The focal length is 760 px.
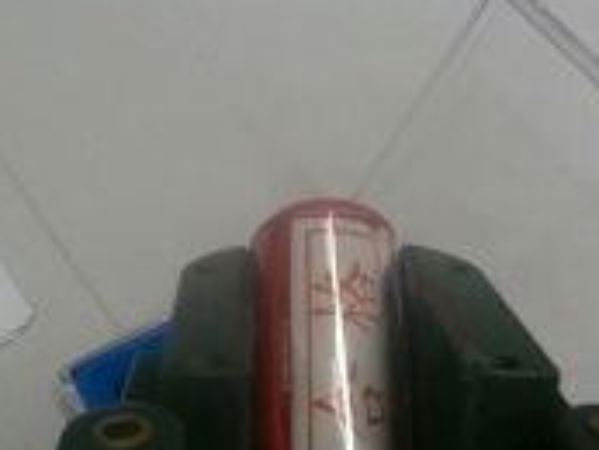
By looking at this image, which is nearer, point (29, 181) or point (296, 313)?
point (296, 313)

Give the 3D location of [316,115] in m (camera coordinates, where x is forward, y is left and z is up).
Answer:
(0.260, -0.005, 0.037)

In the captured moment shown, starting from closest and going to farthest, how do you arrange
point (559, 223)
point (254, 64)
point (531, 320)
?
point (531, 320), point (559, 223), point (254, 64)

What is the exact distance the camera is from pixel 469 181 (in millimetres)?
251

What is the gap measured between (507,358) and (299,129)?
0.619ft

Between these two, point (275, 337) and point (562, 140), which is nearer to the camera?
point (275, 337)

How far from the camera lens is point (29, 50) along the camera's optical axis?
10.50 inches

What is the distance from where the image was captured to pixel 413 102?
0.880ft

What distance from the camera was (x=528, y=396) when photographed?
72mm

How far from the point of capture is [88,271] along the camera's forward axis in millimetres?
221

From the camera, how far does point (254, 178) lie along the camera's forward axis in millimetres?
244

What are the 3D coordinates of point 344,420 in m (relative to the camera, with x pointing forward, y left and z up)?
(0.083, -0.005, -0.022)

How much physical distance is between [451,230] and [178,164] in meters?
0.090

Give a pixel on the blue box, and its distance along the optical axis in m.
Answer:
(105,368), 0.188 m

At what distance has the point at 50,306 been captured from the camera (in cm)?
21.4

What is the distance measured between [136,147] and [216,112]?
0.099 ft

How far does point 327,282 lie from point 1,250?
0.527 ft

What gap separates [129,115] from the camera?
25.4 centimetres

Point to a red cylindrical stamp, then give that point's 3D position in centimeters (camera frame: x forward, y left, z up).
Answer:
(327, 375), at (8.5, -0.3, -1.7)
